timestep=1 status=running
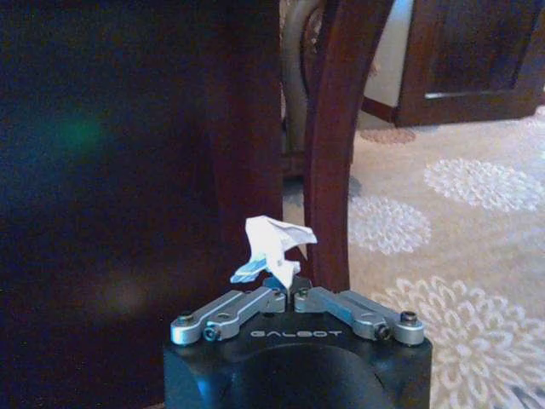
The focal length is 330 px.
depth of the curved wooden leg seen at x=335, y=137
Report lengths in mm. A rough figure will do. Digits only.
472
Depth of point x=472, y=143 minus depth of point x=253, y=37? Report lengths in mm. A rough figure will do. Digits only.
1015
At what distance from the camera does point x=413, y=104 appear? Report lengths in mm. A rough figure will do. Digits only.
1863
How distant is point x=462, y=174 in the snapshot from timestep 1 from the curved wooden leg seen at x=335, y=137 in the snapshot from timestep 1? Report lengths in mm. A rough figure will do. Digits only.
1170
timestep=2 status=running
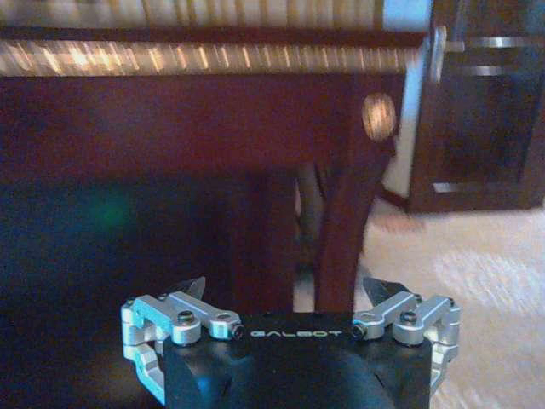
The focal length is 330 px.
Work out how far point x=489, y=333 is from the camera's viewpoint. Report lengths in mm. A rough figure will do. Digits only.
1060
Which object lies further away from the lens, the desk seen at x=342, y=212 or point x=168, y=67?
desk seen at x=342, y=212
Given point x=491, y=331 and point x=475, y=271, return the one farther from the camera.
point x=475, y=271
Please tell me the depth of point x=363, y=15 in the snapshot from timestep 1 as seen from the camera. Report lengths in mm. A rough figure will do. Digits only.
366
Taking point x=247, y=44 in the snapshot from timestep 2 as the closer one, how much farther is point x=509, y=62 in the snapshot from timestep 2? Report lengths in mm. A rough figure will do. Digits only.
1394
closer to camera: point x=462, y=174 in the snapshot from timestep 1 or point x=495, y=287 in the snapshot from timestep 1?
point x=495, y=287 in the snapshot from timestep 1
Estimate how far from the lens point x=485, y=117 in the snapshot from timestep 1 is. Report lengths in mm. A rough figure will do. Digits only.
1935
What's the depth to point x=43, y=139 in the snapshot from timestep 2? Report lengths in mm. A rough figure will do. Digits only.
330
